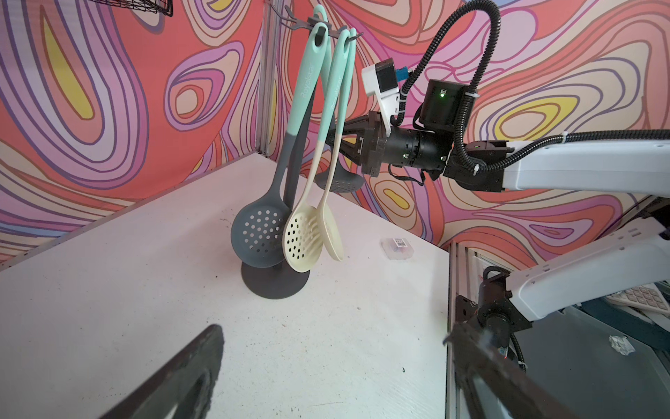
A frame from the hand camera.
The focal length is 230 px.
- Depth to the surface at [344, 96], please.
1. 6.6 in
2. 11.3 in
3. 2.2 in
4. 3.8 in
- 2. 11.3 in
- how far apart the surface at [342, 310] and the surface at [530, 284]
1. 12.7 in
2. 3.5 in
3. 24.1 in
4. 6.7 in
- 1. 12.7 in
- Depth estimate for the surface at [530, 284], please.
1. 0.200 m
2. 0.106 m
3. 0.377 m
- 3. 0.377 m
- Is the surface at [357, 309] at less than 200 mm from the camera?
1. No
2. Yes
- 1. No
